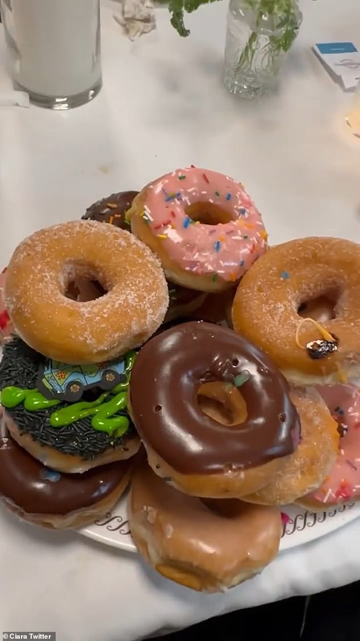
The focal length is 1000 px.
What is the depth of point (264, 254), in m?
0.59
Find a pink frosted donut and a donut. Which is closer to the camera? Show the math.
Pink frosted donut: at (200, 227), depth: about 58.5 cm
Donut: at (199, 432), depth: about 49.5 cm
Depths: 49.5 < 58.5
Closer: donut
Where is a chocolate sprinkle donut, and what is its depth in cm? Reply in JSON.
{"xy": [111, 209], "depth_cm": 62.5}
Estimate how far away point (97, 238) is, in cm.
55.9
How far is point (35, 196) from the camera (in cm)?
72.7
